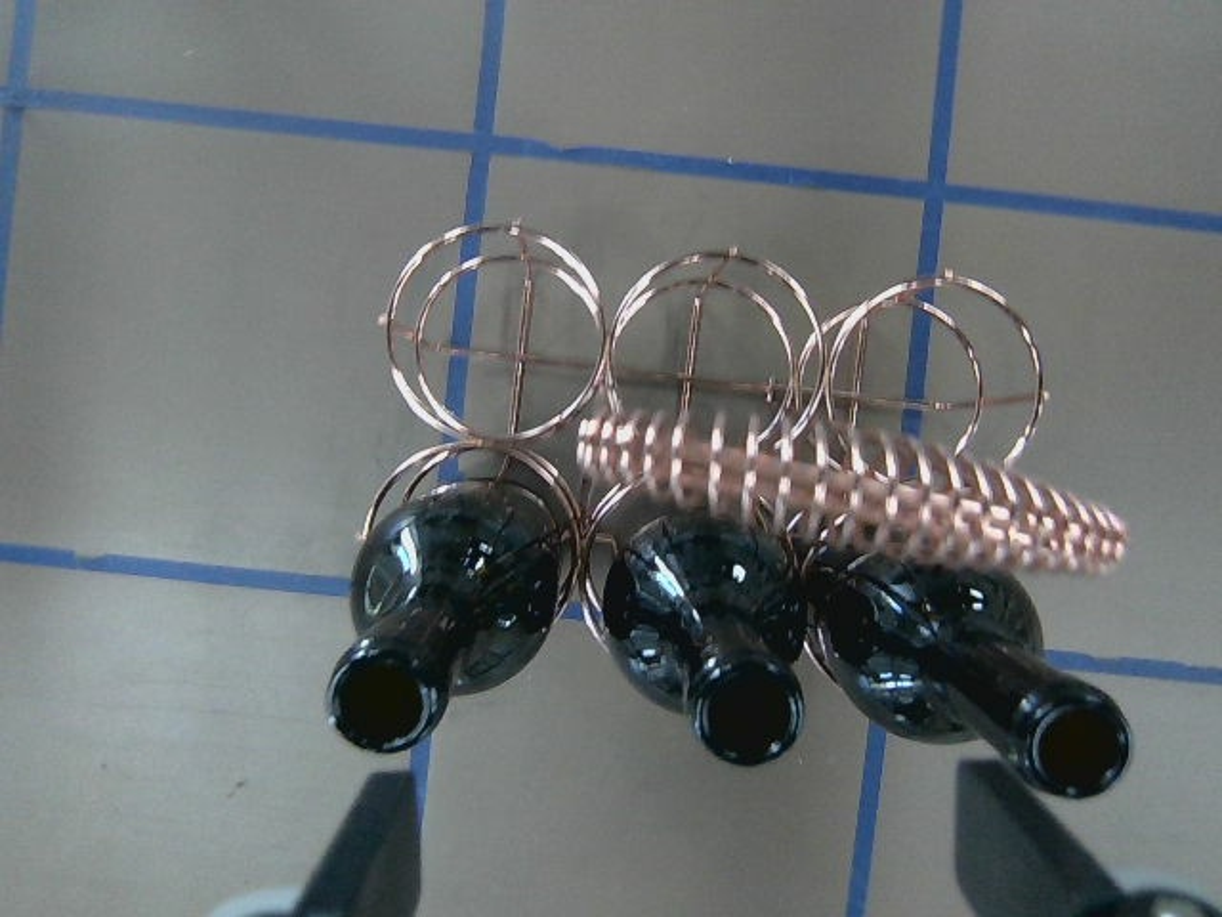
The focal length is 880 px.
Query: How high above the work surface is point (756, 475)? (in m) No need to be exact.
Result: 0.31
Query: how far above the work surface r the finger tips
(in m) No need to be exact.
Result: 0.30
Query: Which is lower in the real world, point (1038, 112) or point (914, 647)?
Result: point (1038, 112)
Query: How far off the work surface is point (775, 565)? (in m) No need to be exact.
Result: 0.16
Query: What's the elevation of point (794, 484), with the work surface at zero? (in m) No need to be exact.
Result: 0.31
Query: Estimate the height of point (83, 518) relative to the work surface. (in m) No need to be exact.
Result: 0.00
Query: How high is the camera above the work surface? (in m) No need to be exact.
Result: 0.46
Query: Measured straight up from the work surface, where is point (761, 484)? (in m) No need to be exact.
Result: 0.31
